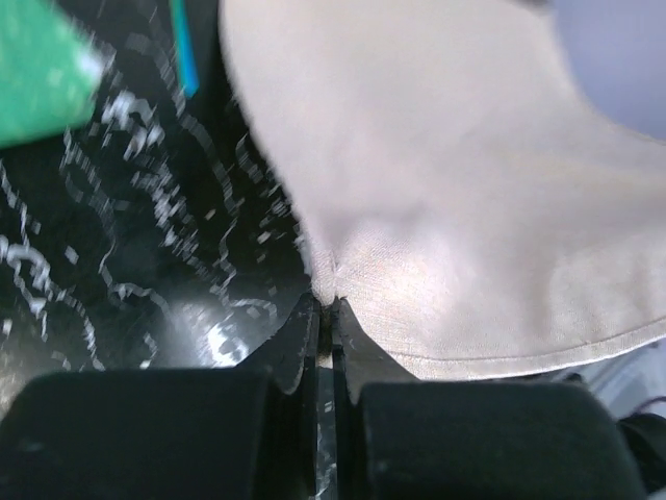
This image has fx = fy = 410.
Question: Is point (637,249) farther from the camera than point (302,364), or is it the other way around?
Answer: point (637,249)

Question: Is point (321,283) farther from the camera than point (266,294), or is it the other way around?
Answer: point (266,294)

Question: Is point (120,88) farther from the camera than point (549,86), or is it the other way around?
Answer: point (549,86)

Question: How far does point (212,253) lie from the point of view of this shot?
Answer: 33.2 cm

Question: Based on this photo, what's the distance between point (212,253) and point (321,283)?
Answer: 20.8 cm

